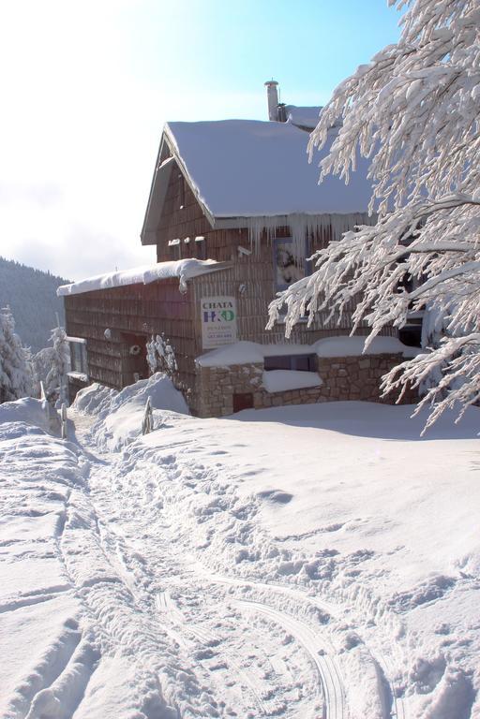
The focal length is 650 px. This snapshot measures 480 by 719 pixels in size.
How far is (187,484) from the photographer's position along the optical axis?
8875 mm

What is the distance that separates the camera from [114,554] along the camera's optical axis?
6.82 metres

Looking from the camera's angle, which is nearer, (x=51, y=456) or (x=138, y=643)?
(x=138, y=643)

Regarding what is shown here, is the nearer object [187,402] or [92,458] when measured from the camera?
[92,458]

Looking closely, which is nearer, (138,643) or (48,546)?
(138,643)

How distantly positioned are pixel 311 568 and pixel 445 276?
2907 mm

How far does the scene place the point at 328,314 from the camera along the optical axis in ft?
52.2

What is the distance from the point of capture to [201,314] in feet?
49.3

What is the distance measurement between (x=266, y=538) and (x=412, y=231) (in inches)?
134

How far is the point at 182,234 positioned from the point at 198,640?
1586 cm

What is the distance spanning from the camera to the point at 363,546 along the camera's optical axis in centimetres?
568

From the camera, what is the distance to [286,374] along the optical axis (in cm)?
1541

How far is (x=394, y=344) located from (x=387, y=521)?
10.6m

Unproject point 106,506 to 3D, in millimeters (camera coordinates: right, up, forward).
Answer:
(-1866, -2049, 9016)

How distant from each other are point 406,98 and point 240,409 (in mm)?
10376

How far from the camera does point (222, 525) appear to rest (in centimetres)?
718

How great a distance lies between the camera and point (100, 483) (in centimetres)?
1046

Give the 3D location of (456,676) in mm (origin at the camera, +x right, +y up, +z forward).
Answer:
(1257, -1846, 3754)

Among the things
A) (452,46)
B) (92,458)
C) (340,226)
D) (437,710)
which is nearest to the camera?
(437,710)

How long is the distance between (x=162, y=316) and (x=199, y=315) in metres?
2.52

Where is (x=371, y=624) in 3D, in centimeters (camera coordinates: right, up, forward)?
(95, -192, 466)

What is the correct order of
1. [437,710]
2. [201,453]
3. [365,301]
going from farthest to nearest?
[201,453]
[365,301]
[437,710]

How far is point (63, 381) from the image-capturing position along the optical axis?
127ft
